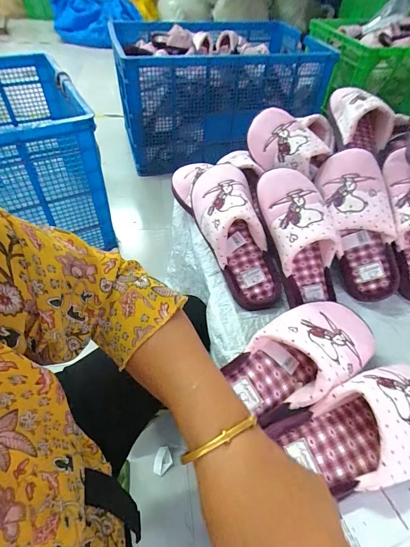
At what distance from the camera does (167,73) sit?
133.1 centimetres

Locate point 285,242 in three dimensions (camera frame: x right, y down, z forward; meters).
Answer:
(0.113, -0.044, 0.431)

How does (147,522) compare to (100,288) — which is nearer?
(100,288)

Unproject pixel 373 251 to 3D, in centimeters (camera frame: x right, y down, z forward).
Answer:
(26.3, -3.5, 48.1)

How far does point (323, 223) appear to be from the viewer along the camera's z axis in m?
0.426

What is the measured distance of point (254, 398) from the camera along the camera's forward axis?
1.143ft

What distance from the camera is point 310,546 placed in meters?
0.166

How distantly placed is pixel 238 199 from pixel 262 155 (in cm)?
15.2

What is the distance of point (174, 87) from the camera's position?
1.390m

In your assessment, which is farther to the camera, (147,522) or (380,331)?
(147,522)

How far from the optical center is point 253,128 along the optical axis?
54.5 centimetres

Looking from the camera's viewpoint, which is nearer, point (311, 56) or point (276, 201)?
point (276, 201)

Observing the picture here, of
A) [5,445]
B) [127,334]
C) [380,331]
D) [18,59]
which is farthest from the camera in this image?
[18,59]

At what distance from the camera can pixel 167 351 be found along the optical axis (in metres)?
0.247

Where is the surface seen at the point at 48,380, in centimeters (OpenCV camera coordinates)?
(-10.9, 7.4, 21.5)

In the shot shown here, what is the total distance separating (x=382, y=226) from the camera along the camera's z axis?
1.503ft

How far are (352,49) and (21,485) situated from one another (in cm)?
216.7

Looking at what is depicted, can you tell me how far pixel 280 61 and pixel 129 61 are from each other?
67.8cm

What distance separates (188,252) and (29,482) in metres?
0.453

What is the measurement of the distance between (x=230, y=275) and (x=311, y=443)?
0.243 metres

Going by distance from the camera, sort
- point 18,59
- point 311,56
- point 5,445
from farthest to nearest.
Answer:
point 311,56, point 18,59, point 5,445

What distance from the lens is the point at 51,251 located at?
0.238m

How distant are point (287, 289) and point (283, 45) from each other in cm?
200.6
